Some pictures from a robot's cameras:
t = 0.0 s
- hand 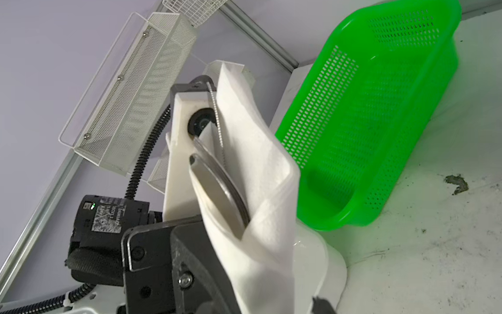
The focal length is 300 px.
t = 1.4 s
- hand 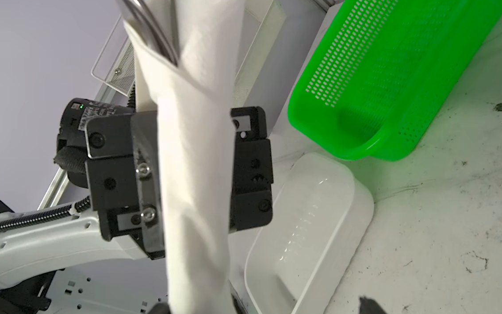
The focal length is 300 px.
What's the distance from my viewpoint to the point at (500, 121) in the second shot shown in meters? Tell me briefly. 0.336 m, roughly.
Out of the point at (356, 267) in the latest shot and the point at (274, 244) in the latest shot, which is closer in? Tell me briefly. The point at (356, 267) in the latest shot is nearer.
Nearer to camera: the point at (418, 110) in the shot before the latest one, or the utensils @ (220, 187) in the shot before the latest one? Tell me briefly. The utensils @ (220, 187) in the shot before the latest one is closest.
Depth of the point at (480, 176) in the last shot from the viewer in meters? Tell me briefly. The depth is 0.332 m.
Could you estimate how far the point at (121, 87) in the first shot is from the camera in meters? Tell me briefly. It's 0.678 m away.
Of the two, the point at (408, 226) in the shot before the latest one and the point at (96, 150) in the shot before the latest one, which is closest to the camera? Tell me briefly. Pretty sure it's the point at (408, 226) in the shot before the latest one.
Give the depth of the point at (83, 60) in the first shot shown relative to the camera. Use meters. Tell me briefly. It's 0.660 m away.
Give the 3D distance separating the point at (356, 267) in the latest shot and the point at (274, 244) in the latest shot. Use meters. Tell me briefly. About 0.156 m apart.
